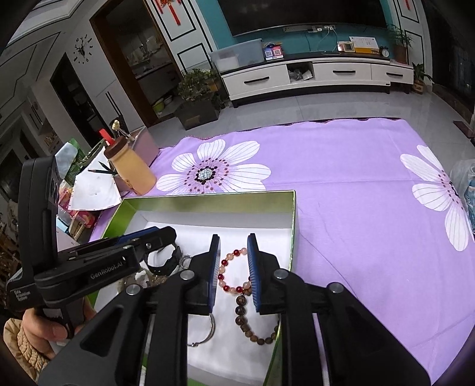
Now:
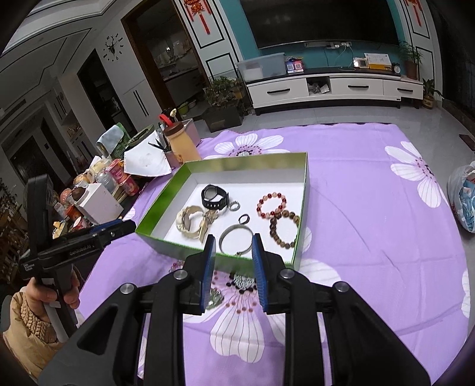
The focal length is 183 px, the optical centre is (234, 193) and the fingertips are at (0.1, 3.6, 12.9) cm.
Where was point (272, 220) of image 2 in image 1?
[239, 299]
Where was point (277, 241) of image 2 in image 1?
[247, 334]
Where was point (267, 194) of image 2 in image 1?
[232, 251]
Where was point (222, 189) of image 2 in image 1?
[176, 233]
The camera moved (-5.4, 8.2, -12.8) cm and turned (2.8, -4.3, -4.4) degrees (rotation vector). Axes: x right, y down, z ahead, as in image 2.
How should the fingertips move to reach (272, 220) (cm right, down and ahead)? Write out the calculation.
Same point in image 1: (239, 299)
Lens distortion: too large to triangulate
Estimated depth ≈ 30.0 cm
Right of the camera = (x - centre x) · depth / focal length = (272 - 234) · 30.0 / 183 = 6.2 cm
Down from the camera = (y - centre y) · depth / focal length = (220 - 193) · 30.0 / 183 = 4.4 cm
Offset = (right, down, depth) - fingertips = (6.2, 4.4, 30.0) - (0.1, 3.6, 12.9) = (6.1, 0.8, 17.1) cm
Between the fingers? no
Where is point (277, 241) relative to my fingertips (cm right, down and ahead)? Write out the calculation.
Same point in image 1: (247, 334)
Lens distortion: too large to triangulate
Estimated depth ≈ 27.1 cm
Right of the camera ≈ 6.6 cm
Down from the camera ≈ 7.6 cm
Offset = (right, down, depth) - fingertips = (6.6, 7.6, 27.1) - (0.1, 3.6, 12.9) = (6.5, 4.0, 14.2) cm
Between the fingers? no
